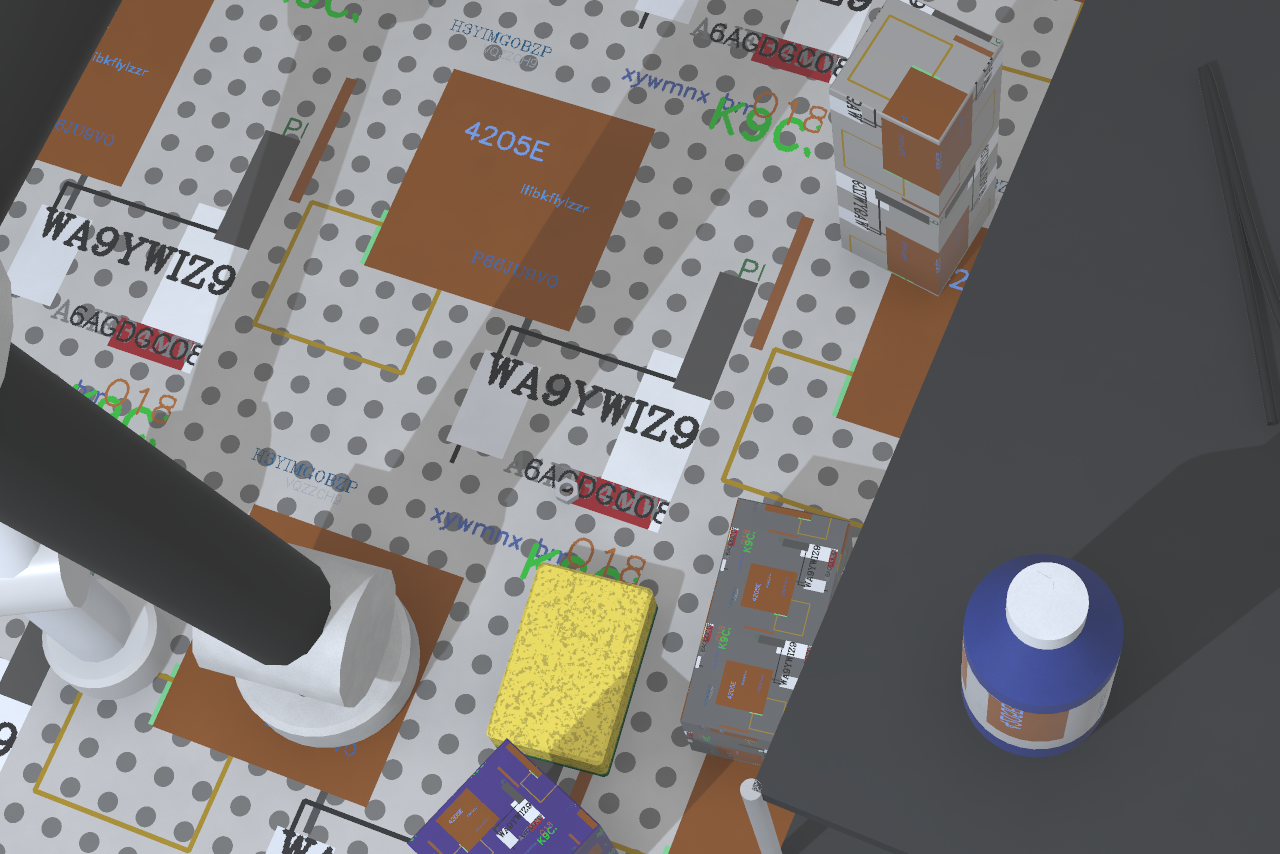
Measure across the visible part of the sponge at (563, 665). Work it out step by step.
Real size ≈ 7.2 cm
Edge pixels: (512, 650), (634, 686)
Size in pixels = √((634 − 512)² + (686 − 650)²) = 127 px
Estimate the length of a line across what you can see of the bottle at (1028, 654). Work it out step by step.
Real size ≈ 5.8 cm
Edge pixels: (963, 646), (1116, 665)
Size in pixels = √((1116 − 963)² + (665 − 646)²) = 154 px
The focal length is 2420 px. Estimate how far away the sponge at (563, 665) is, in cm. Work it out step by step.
Distance from the camera = focal length × real size ÷ size in pixels = 2420 × 7.2 ÷ 127 = 137.2 cm
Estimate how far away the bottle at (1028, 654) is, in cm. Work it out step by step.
Distance from the camera = focal length × real size ÷ size in pixels = 2420 × 5.8 ÷ 154 = 91.1 cm
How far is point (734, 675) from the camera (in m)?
1.304
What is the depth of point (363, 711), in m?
1.358
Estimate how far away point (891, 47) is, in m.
1.281
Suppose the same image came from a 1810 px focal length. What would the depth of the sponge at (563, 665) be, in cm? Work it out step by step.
Distance from the camera = focal length × real size ÷ size in pixels = 1810 × 7.2 ÷ 127 = 102.6 cm
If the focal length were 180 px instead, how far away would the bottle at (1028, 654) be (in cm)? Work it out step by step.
Distance from the camera = focal length × real size ÷ size in pixels = 180 × 5.8 ÷ 154 = 6.8 cm
